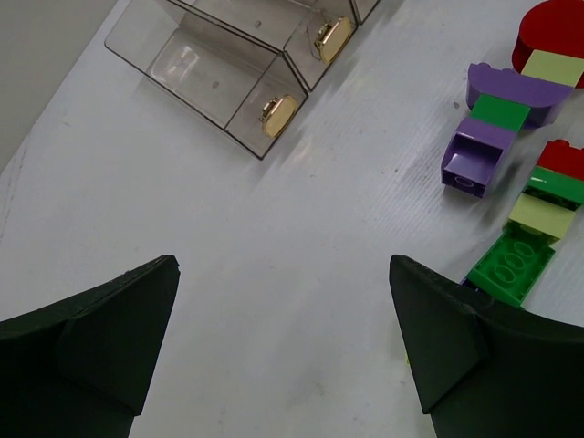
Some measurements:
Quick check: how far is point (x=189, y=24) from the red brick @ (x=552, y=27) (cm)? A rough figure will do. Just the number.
35

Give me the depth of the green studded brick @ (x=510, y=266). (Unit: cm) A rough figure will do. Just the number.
22

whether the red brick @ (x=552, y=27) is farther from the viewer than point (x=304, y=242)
no

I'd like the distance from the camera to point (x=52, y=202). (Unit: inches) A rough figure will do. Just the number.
18

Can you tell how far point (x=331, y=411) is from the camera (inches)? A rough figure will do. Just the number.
11

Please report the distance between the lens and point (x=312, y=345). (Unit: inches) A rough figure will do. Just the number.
11

